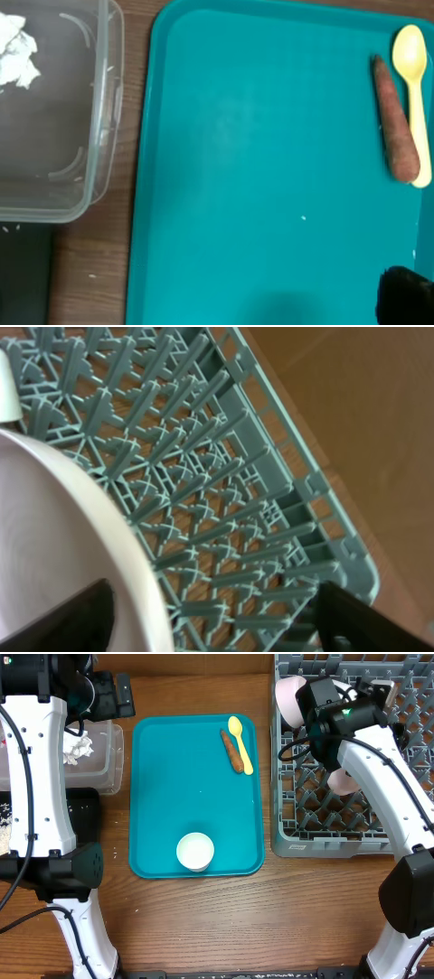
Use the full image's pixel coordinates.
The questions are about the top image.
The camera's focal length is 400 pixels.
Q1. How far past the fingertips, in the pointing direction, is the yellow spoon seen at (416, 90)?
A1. 0.302 meters

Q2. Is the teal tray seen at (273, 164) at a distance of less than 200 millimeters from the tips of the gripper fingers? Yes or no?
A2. No

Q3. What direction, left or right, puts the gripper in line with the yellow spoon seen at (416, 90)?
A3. Right

